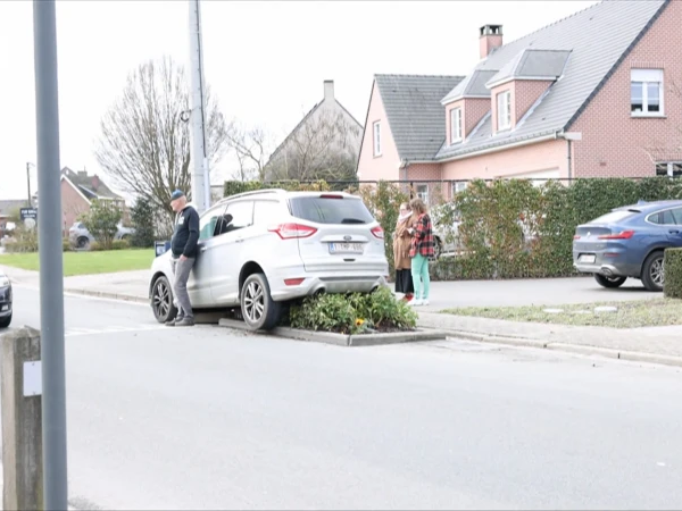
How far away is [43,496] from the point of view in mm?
4014

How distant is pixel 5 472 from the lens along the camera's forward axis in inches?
177

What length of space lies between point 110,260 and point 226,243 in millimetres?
25982

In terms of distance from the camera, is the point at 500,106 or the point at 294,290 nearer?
the point at 294,290

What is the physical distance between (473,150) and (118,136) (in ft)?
73.1

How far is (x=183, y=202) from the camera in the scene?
46.9 ft

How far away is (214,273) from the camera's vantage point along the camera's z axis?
13.6 m

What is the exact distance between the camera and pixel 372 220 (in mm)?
12876

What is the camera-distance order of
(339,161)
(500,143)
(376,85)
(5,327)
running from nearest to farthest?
(5,327) < (500,143) < (376,85) < (339,161)

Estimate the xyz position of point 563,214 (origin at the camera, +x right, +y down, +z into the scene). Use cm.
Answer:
(543, -101, 2309)

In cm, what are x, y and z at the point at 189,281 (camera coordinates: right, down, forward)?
(-228, 38, 1434)

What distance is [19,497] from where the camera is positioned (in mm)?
4315

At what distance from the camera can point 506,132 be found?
3478 centimetres

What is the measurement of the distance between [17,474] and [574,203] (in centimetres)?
2025

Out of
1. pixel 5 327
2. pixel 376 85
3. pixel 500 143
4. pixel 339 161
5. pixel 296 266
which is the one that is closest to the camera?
pixel 296 266

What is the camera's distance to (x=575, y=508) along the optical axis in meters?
4.87

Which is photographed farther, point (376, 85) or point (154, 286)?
point (376, 85)

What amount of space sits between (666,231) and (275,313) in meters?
9.07

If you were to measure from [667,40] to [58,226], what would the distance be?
31.3 metres

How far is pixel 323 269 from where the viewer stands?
12.2 m

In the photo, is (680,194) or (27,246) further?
(27,246)

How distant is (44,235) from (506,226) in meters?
19.7

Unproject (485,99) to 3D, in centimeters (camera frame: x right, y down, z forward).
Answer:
(600, -647, 3919)
